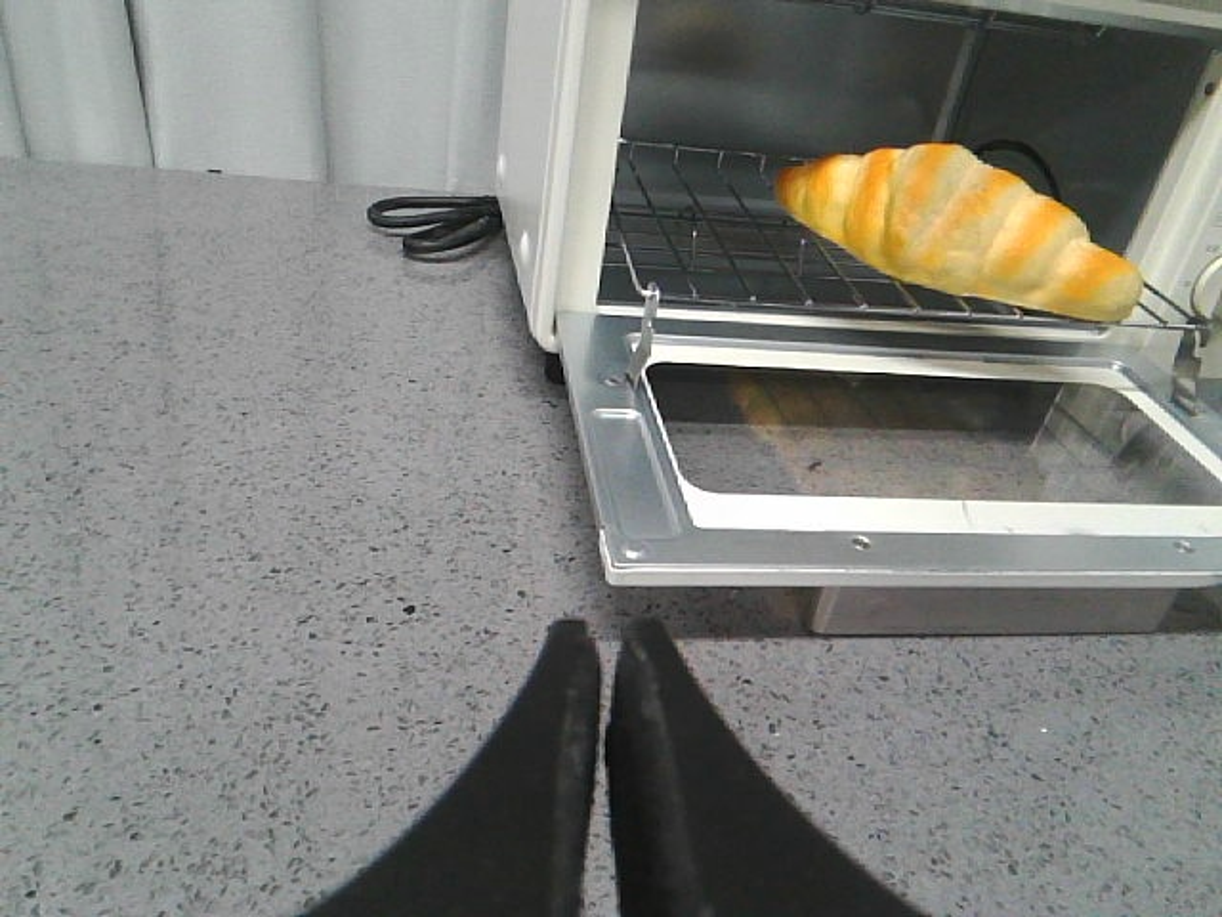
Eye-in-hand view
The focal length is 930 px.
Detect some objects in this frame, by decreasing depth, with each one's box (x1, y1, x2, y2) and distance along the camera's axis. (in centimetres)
1. black power cord: [367, 195, 504, 260]; 56.6 cm
2. yellow croissant: [777, 143, 1142, 321]; 37.2 cm
3. white toaster oven: [496, 0, 1222, 632]; 31.8 cm

